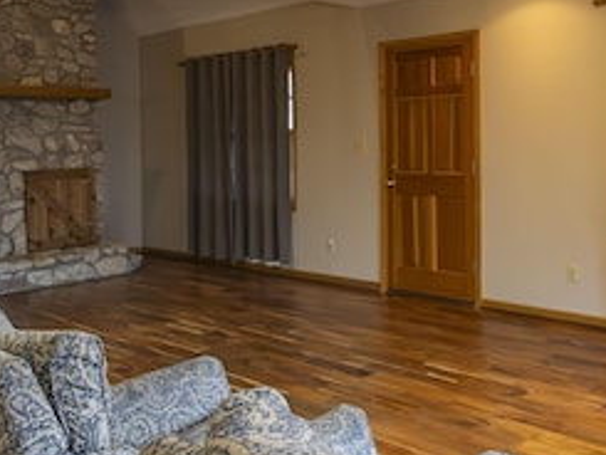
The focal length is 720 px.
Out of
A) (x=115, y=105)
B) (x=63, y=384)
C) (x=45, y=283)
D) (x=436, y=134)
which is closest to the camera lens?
(x=63, y=384)

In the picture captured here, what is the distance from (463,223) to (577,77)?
140 centimetres

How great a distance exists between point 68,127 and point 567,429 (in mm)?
5753

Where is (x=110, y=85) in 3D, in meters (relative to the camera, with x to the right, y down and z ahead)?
(-2.15, -1.67, 8.64)

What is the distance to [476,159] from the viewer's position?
16.7 feet

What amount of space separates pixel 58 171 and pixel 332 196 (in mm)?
2787

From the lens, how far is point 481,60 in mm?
4962

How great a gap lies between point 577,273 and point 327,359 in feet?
5.68

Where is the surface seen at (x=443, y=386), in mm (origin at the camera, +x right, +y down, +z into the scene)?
(727, 790, 3665)

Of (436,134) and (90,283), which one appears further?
(90,283)

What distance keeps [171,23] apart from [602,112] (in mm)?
4860

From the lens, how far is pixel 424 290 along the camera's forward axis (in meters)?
5.62

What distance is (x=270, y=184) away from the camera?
6.68 meters

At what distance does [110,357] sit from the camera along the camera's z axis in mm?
4455

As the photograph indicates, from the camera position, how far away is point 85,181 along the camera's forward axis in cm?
750

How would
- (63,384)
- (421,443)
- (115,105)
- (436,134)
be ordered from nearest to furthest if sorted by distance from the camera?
(63,384) < (421,443) < (436,134) < (115,105)

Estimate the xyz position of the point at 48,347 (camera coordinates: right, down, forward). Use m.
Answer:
(-0.45, 0.21, 1.46)

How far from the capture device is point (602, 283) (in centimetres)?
444

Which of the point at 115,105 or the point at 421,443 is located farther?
the point at 115,105

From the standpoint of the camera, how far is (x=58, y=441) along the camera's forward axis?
1.45 m

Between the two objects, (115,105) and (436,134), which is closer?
(436,134)

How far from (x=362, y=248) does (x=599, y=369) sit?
2626 mm

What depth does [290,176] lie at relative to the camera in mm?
6519
